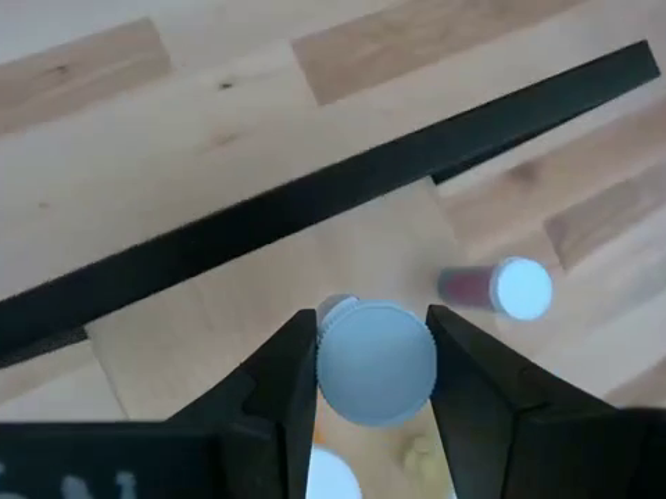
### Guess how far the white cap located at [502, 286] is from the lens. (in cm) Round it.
20

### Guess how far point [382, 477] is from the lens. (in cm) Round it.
24

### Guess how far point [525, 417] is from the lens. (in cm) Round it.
6

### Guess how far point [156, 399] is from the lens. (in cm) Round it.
22

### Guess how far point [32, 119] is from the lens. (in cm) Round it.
25

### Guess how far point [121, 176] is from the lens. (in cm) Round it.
26

